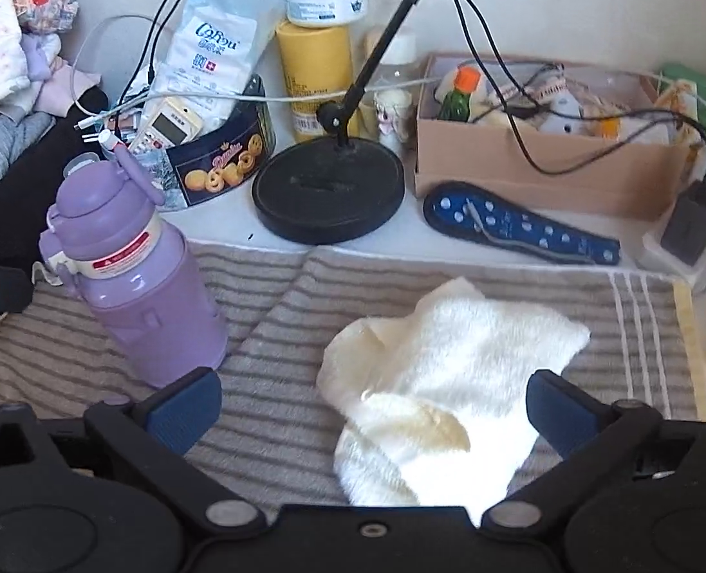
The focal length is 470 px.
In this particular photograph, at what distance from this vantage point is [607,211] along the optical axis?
0.441 meters

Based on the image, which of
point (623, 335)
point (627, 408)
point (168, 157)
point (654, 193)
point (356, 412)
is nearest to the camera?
point (627, 408)

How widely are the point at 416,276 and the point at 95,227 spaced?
267 mm

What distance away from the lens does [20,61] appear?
0.426 meters

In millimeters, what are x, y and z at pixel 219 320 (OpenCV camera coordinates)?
(-104, 27, 362)

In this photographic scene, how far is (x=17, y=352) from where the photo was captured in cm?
40.0

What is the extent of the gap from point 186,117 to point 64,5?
0.350 m

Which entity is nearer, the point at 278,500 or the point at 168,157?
the point at 278,500

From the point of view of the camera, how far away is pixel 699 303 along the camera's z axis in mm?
358

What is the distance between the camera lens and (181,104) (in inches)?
17.70

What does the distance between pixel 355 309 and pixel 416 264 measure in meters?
0.072

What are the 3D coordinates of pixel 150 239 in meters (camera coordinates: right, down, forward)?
(-0.126, -0.028, 0.279)

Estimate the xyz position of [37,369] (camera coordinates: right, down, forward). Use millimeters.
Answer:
(-306, 83, 386)

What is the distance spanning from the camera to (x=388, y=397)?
0.897 ft

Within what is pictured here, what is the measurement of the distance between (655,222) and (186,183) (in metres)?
0.513

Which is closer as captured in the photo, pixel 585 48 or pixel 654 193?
pixel 654 193

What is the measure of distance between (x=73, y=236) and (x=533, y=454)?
0.324 m

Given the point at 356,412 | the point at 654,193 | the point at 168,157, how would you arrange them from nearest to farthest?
the point at 356,412, the point at 654,193, the point at 168,157

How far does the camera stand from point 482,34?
0.512 metres

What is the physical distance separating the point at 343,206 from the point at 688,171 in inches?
13.88

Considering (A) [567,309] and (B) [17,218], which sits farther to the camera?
(B) [17,218]

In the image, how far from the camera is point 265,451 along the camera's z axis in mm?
322

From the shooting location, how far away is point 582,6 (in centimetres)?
44.4
